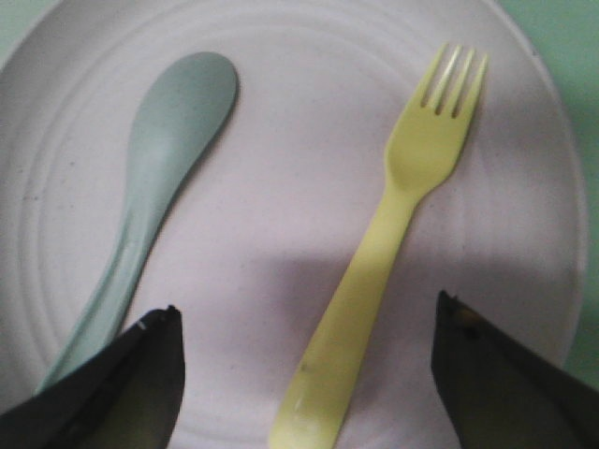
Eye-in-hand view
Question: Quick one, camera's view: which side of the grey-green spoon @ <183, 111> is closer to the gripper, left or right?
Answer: right

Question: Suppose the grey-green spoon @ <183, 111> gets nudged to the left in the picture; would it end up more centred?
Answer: no

